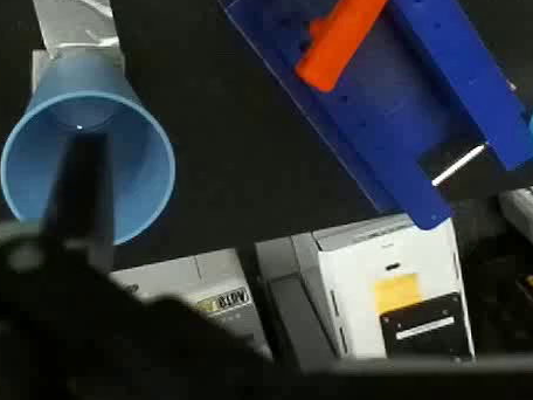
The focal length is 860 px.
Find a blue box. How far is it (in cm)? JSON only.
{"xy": [470, 53], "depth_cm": 55.5}
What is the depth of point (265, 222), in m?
0.625
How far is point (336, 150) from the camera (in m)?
0.591
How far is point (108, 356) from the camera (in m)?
0.090
